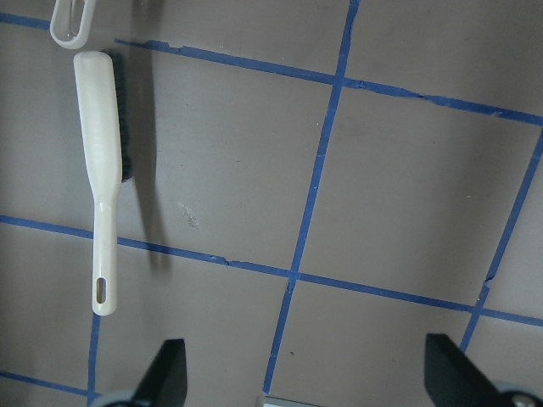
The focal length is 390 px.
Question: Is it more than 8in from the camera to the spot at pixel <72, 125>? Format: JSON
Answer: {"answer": true}

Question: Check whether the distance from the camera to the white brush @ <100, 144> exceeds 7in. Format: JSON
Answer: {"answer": true}

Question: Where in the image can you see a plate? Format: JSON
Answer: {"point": null}

